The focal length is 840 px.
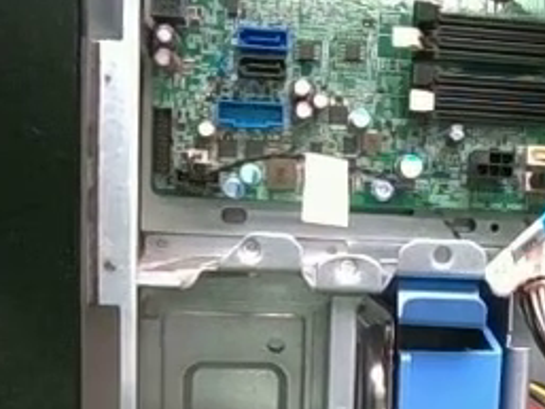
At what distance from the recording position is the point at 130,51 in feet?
0.503

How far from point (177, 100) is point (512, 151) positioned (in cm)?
11.9

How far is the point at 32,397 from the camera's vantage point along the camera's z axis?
14.5 cm

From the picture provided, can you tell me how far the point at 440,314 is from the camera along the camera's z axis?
15.6cm

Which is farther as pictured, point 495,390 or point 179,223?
point 179,223

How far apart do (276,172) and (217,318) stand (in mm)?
60

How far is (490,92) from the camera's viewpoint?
29.8cm

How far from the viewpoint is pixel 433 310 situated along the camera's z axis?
15.6 cm

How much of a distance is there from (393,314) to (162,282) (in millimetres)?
45

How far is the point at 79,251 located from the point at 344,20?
18.3 centimetres

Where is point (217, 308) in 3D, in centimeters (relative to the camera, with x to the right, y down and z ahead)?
(-2.0, 3.9, 31.7)

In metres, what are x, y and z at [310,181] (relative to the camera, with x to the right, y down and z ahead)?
(0.012, -0.006, 0.251)

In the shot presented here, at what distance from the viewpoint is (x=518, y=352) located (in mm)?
168

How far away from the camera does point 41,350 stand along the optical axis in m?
0.145

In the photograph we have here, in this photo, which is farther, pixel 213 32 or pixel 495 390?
pixel 213 32

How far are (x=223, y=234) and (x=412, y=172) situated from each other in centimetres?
7.1

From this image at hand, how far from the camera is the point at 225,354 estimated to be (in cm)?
31.6

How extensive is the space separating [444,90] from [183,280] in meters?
0.165

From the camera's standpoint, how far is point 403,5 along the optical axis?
30.4 cm

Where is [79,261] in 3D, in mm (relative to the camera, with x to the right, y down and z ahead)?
(-31, 10, 146)

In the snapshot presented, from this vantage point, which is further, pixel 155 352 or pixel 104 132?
pixel 155 352
